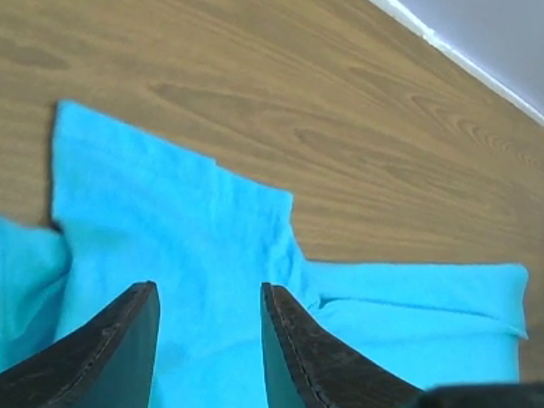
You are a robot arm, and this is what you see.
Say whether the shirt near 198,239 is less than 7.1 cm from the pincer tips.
nope
